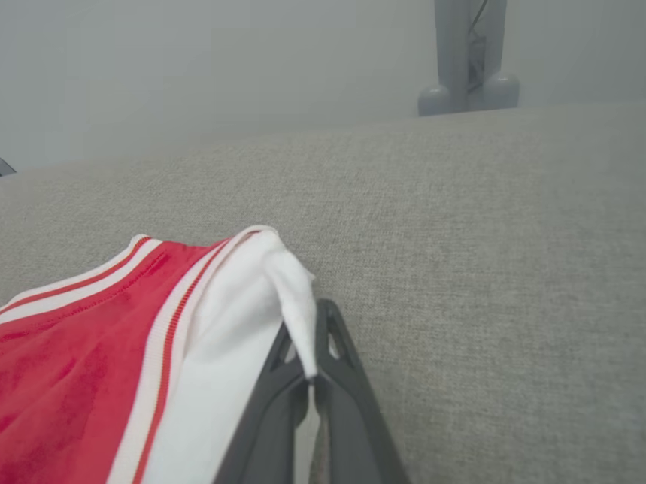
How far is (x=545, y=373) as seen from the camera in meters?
0.106

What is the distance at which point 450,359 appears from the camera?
0.380ft

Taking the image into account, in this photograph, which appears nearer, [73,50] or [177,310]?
[177,310]

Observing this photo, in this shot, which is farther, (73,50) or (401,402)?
(73,50)

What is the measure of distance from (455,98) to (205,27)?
319 mm

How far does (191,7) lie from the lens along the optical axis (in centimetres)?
46.5

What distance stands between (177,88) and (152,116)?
82 millimetres

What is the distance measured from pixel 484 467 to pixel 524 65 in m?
0.458

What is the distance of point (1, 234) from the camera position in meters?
0.269

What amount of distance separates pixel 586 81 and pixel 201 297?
482 millimetres

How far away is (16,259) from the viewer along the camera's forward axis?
234 millimetres

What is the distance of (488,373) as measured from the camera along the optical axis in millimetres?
110

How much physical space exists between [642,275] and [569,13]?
0.380 metres

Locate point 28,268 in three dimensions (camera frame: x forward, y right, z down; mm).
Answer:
(221, -185, 16)

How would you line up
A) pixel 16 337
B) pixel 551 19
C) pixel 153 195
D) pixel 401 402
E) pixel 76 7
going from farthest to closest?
pixel 76 7
pixel 551 19
pixel 153 195
pixel 16 337
pixel 401 402

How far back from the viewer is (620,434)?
0.091 metres

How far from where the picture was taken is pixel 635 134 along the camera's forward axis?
0.168 metres

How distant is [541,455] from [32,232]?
318 mm

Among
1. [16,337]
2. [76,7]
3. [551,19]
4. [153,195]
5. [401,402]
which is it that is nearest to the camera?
[401,402]

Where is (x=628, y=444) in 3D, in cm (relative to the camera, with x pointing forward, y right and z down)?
(8.9, 7.8, 5.1)

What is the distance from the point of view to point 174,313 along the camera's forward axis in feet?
0.441

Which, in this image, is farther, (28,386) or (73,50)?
(73,50)

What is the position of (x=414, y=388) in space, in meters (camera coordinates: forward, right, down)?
(0.112, 0.028, 0.046)
